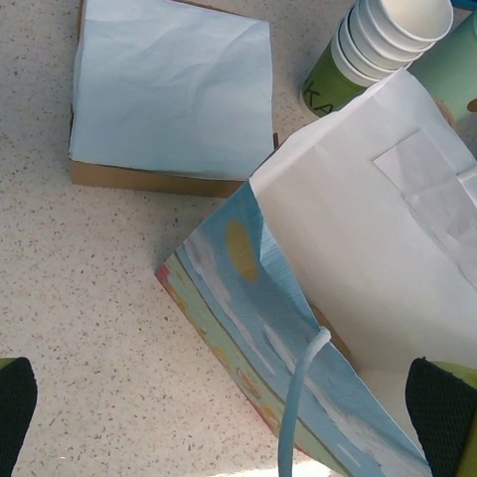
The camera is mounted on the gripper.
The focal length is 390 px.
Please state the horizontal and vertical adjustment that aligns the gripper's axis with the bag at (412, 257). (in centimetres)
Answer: Go 13.2 cm right and 6.0 cm down.
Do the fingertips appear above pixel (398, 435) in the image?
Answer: Yes.
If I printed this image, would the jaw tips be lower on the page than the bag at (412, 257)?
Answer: Yes.
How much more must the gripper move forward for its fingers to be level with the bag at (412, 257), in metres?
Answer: Something like 0.166 m.
